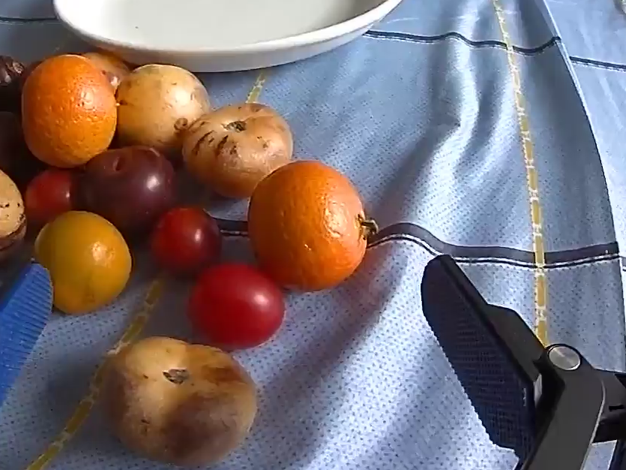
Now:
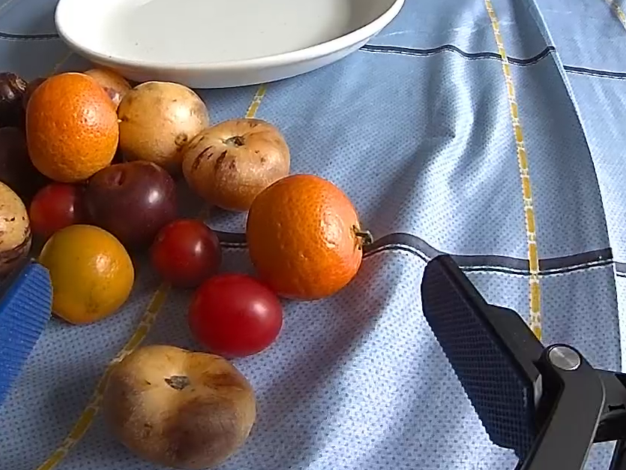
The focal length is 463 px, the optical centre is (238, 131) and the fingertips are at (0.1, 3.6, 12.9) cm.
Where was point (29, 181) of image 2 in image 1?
[25, 166]
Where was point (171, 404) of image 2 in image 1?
[170, 399]
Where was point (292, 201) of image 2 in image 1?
[295, 189]
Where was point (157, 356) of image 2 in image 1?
[155, 348]
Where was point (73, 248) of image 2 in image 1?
[70, 235]
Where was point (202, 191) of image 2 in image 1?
[202, 178]
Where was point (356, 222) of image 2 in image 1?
[361, 211]
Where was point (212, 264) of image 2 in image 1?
[212, 253]
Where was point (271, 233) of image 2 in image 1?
[273, 221]
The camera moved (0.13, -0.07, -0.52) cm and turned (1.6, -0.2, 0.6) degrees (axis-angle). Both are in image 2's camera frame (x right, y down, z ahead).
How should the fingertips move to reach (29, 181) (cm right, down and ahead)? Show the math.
Match in image 1: (25, 166)
Lens distortion: too large to triangulate
Estimated depth ≈ 20.5 cm
Right of the camera ≈ -10.0 cm
Down from the camera ≈ 2.4 cm
Offset = (right, down, depth) − fingertips = (-10.0, 2.4, 20.5) − (0.1, 3.6, 12.9) = (-10.1, -1.2, 7.6) cm
Would closing now pinch that exact spot? no
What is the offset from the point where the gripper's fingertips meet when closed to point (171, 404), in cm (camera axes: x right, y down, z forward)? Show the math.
Match in image 1: (170, 399)
Lens distortion: too large to triangulate
Estimated depth ≈ 10.9 cm
Right of the camera ≈ -1.8 cm
Down from the camera ≈ 7.4 cm
Offset = (right, down, depth) − fingertips = (-1.8, 7.4, 10.9) − (0.1, 3.6, 12.9) = (-1.9, 3.8, -2.0) cm
Would closing now pinch that exact spot? no
